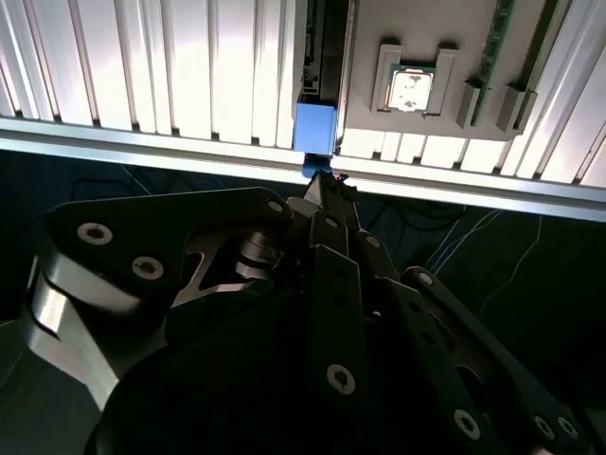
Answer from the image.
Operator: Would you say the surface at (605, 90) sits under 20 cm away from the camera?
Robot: no
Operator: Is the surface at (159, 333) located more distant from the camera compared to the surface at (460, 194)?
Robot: no
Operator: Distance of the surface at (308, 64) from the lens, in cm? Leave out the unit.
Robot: 18.2
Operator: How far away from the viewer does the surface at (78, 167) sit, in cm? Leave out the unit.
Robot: 132.4
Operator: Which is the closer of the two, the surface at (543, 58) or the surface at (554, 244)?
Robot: surface at (543, 58)
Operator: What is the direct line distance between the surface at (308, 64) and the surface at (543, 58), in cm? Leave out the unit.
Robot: 23.4
